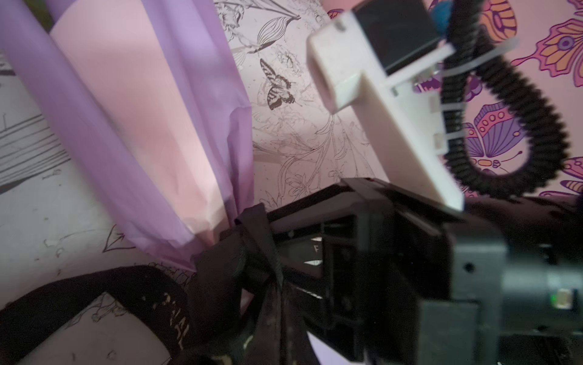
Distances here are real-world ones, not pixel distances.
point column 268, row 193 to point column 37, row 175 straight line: 17 centimeters
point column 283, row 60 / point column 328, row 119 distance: 12 centimeters
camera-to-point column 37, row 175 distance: 13 centimeters
